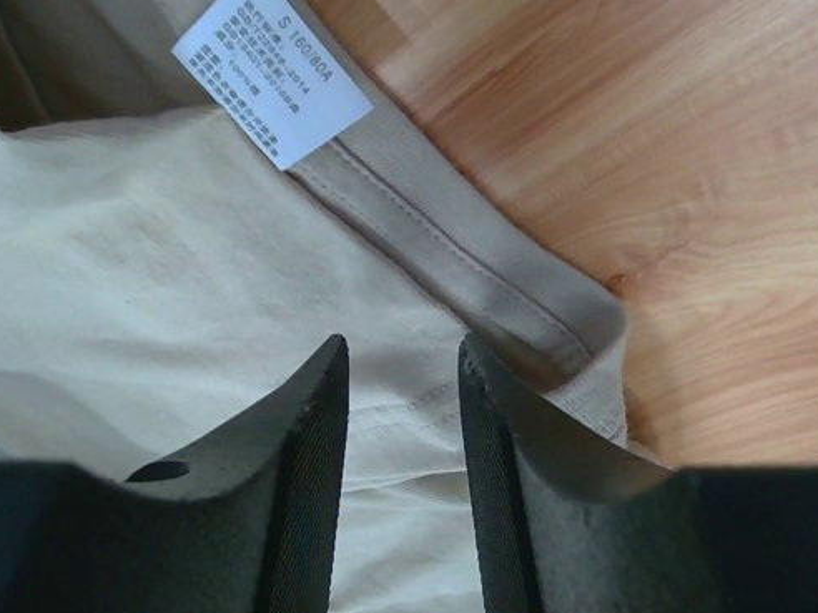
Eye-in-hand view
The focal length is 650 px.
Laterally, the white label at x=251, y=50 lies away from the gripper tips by 2.7 cm to the left.
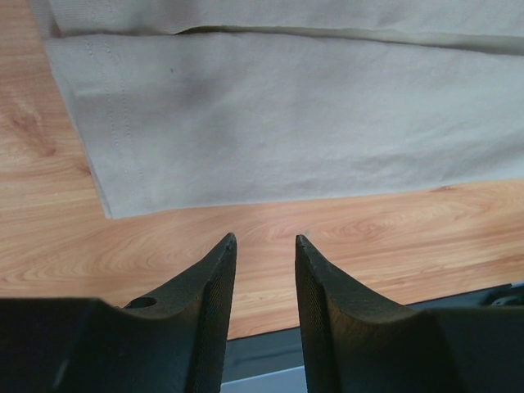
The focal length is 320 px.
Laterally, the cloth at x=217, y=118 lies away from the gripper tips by 2.7 cm to the left.
